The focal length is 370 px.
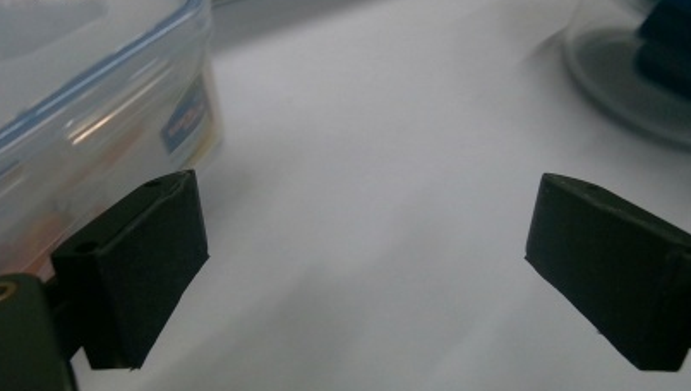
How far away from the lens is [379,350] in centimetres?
12.5

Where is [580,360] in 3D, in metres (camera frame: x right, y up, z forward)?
(0.083, -0.058, 0.131)

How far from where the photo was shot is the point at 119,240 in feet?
0.207

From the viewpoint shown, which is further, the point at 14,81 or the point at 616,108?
the point at 616,108

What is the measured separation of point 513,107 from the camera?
0.670 ft

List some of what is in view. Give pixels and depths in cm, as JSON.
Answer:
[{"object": "box wall", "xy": [64, 120], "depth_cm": 8.7}]

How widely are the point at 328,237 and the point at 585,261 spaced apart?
0.294 ft

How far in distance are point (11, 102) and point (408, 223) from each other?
0.188m

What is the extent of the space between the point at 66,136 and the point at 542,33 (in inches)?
10.74

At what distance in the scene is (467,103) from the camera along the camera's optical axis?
0.202m

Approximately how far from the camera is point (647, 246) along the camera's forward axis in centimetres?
6.5

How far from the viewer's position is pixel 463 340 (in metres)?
0.130

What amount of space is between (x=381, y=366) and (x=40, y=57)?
0.717 feet

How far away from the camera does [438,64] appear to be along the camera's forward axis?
0.219 metres

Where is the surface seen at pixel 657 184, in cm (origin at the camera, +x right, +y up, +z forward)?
(15.3, 0.5, 18.3)

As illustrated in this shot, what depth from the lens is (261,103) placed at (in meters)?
0.185

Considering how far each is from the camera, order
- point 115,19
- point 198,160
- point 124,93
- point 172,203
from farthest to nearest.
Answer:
point 115,19 → point 198,160 → point 124,93 → point 172,203

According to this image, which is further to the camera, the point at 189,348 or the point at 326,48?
the point at 326,48
